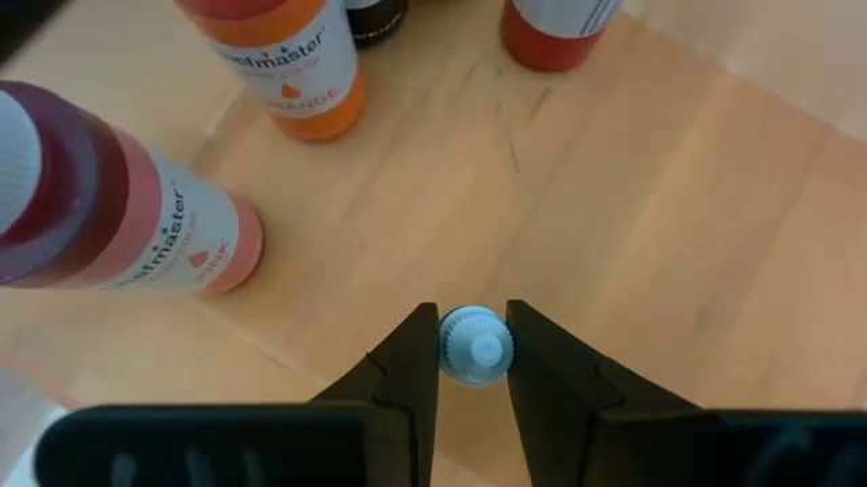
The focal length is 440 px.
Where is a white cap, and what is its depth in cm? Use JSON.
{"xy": [477, 346], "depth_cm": 9.4}
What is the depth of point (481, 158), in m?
0.15
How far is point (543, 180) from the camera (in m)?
0.15
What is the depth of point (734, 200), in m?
0.15
